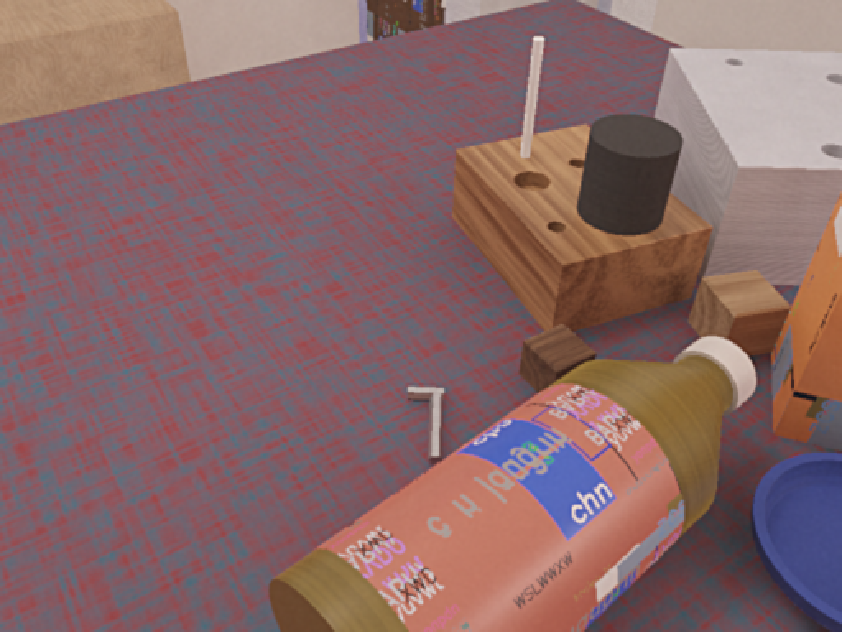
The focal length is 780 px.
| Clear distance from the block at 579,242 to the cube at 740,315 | 1.6 cm |
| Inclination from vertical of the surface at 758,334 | 0 deg |
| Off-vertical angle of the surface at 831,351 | 0 deg |
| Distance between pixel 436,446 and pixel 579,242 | 12.0 cm |
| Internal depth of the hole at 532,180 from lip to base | 0.9 cm |
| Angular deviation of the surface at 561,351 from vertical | 90 deg |
